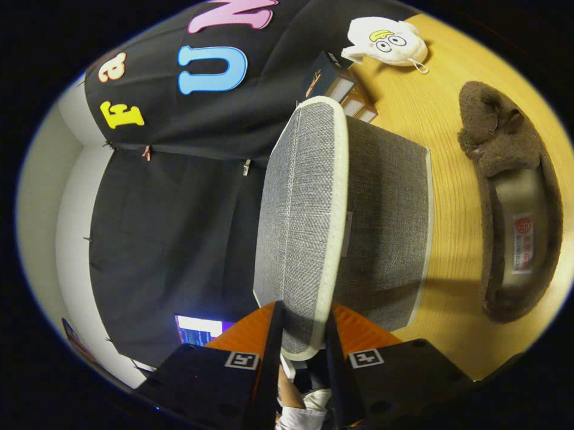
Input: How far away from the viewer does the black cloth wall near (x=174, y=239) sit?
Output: 95.0 centimeters or so.
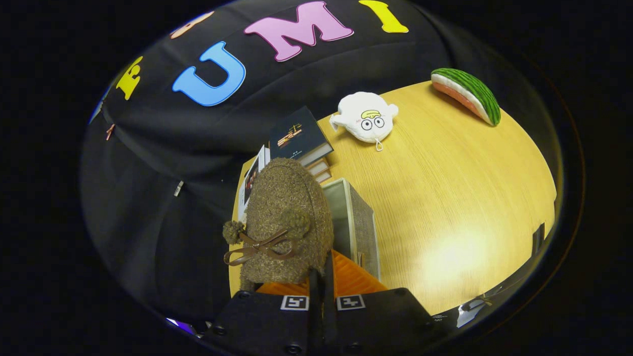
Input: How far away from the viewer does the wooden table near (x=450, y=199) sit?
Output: 26.0 centimeters or so.
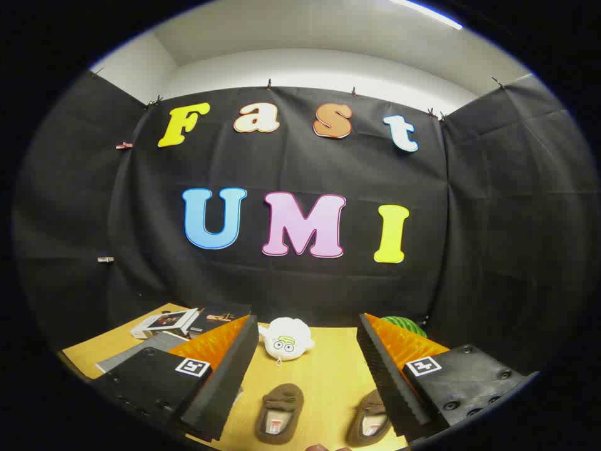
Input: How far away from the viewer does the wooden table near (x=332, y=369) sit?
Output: 44.2 centimeters or so.
